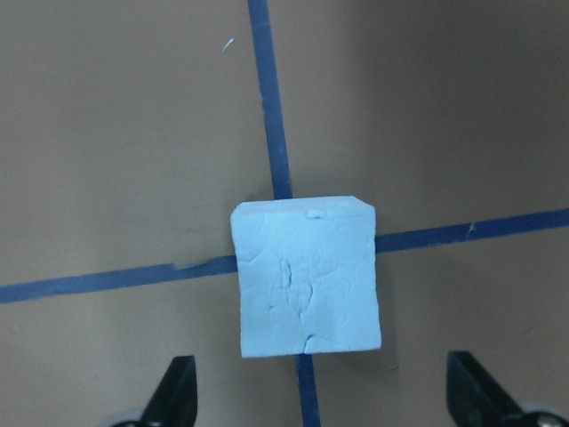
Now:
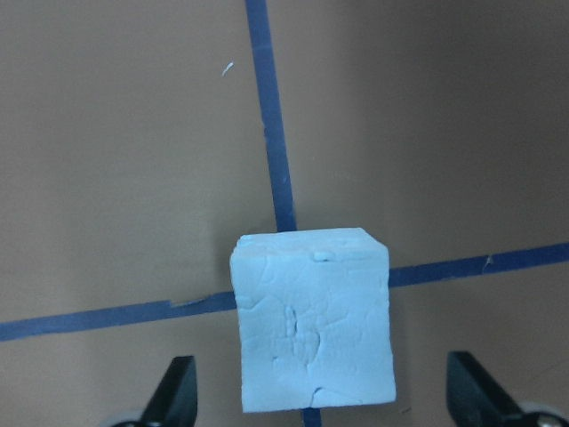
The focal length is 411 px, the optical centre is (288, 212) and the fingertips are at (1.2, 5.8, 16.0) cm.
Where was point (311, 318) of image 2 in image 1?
[304, 271]
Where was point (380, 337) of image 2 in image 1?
[367, 289]
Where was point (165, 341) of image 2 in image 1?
[169, 301]
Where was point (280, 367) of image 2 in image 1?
[276, 316]
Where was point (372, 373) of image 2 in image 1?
[359, 322]
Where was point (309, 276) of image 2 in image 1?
[303, 232]
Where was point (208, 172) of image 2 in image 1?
[209, 142]
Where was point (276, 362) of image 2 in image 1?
[273, 311]
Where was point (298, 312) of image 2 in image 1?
[292, 265]
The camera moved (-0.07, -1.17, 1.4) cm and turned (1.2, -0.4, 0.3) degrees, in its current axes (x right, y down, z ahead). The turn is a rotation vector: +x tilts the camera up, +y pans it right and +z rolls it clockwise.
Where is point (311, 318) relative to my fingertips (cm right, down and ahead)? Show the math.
In image 1: (304, 271)
Lens distortion: small
Without the rotation = (304, 271) rotated by (-1.2, 0.4, -0.3) degrees = (307, 280)
Disparity in y = 280 - 318 = -38 px
Pixels from centre = 280 - 212 = 68 px
Depth = (focal length · move down - pixels from centre · move ahead) / disparity = (411 · (-1.17) - 68 · 1.4) / (-38) = (-480.87 - 95.2) / (-38) = -576.07 / (-38) = 15.2 cm
Right of the camera = (x - centre x) · depth / focal length = (311 - 288) · 15.2 / 411 = 0.9 cm
Down from the camera = (y - centre y) · depth / focal length = (318 - 212) · 15.2 / 411 = 3.9 cm
Offset = (right, down, depth) - fingertips = (0.9, 3.9, 15.2) - (1.2, 5.8, 16.0) = (-0.3, -1.9, -0.8) cm
Between the fingers? no
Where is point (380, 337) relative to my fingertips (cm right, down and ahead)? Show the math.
In image 1: (367, 289)
Lens distortion: small
Without the rotation = (367, 289) rotated by (-1.2, 0.4, -0.3) degrees = (371, 298)
Disparity in y = 298 - 337 = -39 px
Pixels from centre = 298 - 212 = 86 px
Depth = (focal length · move down - pixels from centre · move ahead) / disparity = (411 · (-1.17) - 86 · 1.4) / (-39) = (-480.87 - 120.4) / (-39) = -601.27 / (-39) = 15.4 cm
Right of the camera = (x - centre x) · depth / focal length = (380 - 288) · 15.4 / 411 = 3.4 cm
Down from the camera = (y - centre y) · depth / focal length = (337 - 212) · 15.4 / 411 = 4.7 cm
Offset = (right, down, depth) - fingertips = (3.4, 4.7, 15.4) - (1.2, 5.8, 16.0) = (2.2, -1.1, -0.6) cm
Between the fingers? maybe
